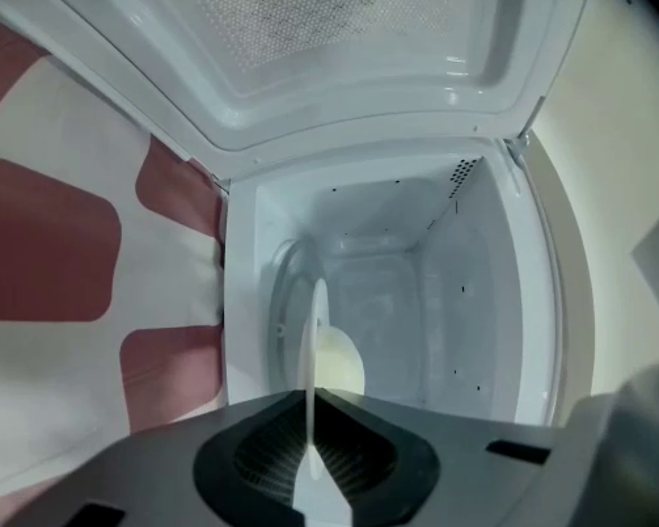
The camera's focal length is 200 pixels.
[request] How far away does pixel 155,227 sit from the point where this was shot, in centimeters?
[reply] 9.9 centimeters
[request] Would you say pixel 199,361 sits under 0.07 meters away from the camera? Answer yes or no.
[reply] no
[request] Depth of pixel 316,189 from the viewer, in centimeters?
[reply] 16.9 centimeters
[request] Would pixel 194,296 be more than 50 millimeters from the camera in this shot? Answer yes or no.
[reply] yes
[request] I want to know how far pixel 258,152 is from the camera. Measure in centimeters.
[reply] 12.6 centimeters
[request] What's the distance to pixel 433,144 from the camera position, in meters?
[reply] 0.126 meters
